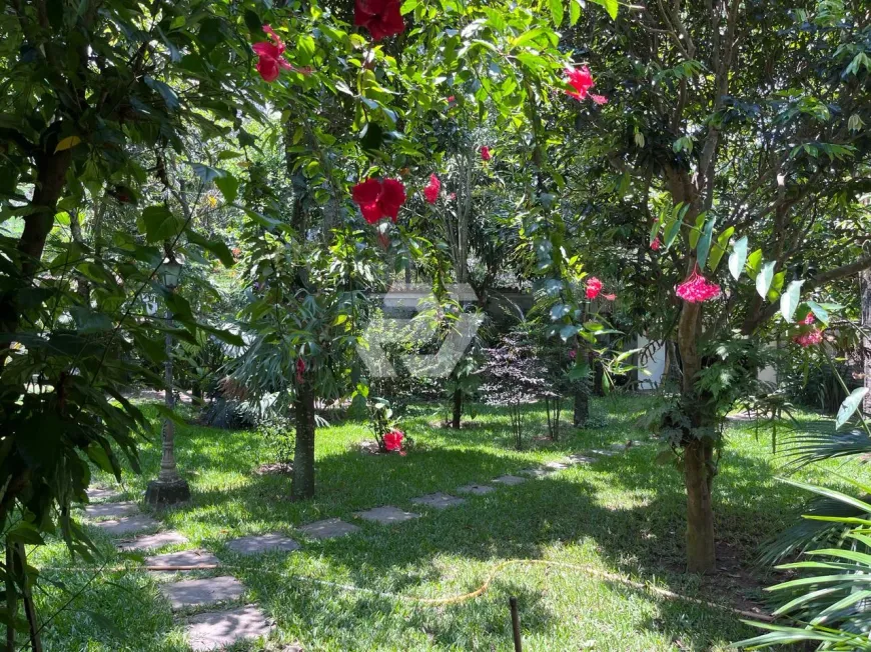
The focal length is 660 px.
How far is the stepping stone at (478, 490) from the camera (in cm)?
574.2
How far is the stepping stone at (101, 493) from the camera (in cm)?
542.8
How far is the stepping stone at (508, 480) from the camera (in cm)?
610.2
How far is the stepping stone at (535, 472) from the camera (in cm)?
643.8
